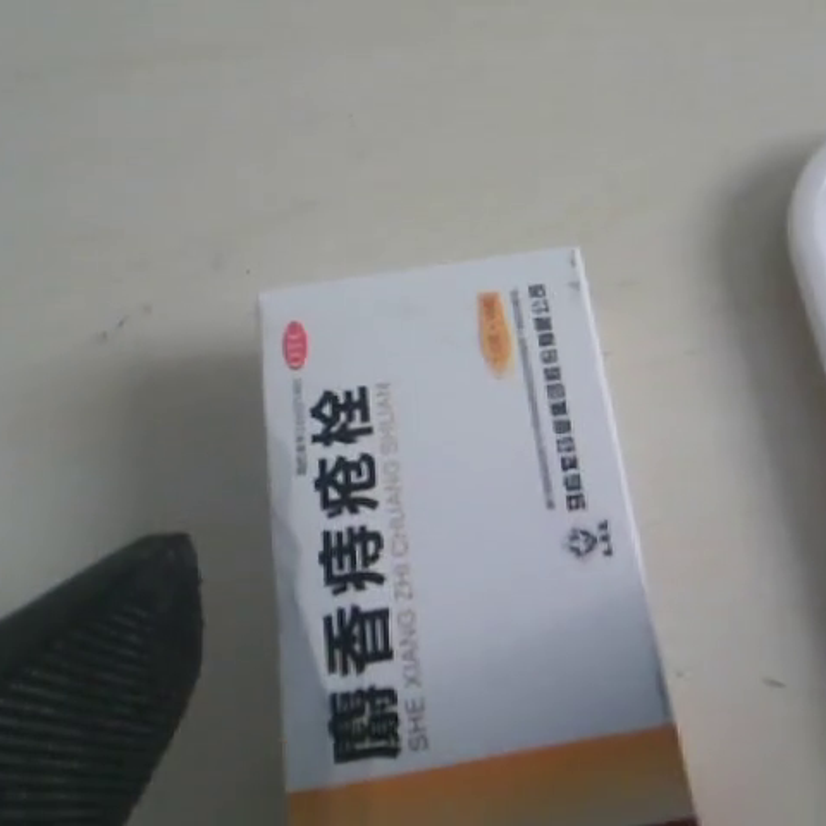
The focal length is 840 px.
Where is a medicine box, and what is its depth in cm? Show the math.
Position in the image: (462, 551)
Edges: (277, 582), (635, 531)
Span in the image = √((635 - 277)² + (582 - 531)²) = 362 px
Physical span ≈ 5.5 cm
Distance = focal length × physical span / span in the image = 840 × 5.5 / 362 = 12.8 cm
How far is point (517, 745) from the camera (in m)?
0.121
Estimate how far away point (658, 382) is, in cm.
17.2
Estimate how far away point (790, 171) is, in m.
0.189
